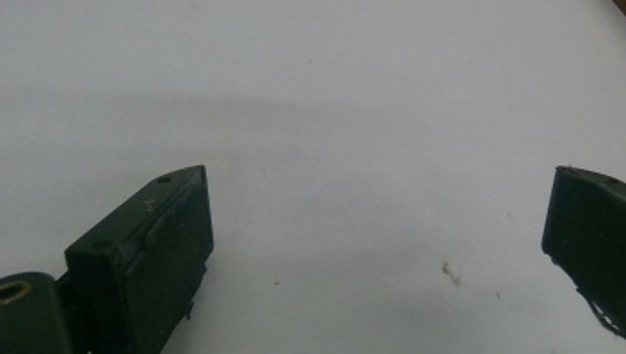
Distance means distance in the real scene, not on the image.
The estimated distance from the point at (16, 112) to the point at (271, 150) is 80 millimetres.
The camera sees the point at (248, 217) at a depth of 121 millimetres.
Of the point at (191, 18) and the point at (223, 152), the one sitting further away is the point at (191, 18).
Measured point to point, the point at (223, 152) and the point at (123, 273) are 74 millimetres apart.
